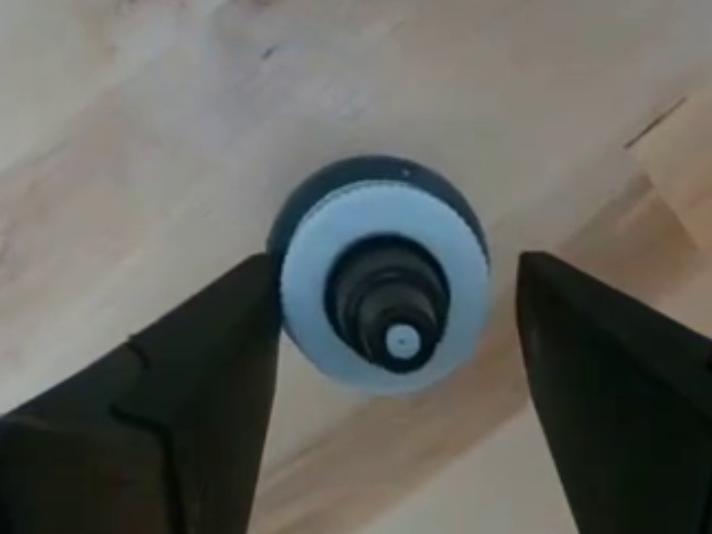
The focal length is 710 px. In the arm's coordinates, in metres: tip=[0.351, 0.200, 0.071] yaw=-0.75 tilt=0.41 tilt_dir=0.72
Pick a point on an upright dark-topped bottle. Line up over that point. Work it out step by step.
Upright dark-topped bottle: at (383, 302)
Spot straight below the gripper: (404, 289)
Error right in the picture: about -0.004 m
Error up in the picture: about -0.001 m
Picture right, in the arm's axes = (cos(yaw), sin(yaw)) = (cos(-0.75), sin(-0.75)) = (0.732, -0.682)
Picture up, in the arm's axes = (-sin(yaw), cos(yaw)) = (0.682, 0.732)
Move = error right * picture right + error up * picture up = -0.004 * (0.732, -0.682) + (-0.001) * (0.682, 0.732) = (-0.004, 0.002) m
Goal = tip + move = (0.351, 0.200) + (-0.004, 0.002) = (0.347, 0.202) m
Distance to move = sqrt((-0.004)^2 + 0.002^2) = 0.004 m
Lined up before the move (within 0.02 m)? 0.004 < 0.02, so yes
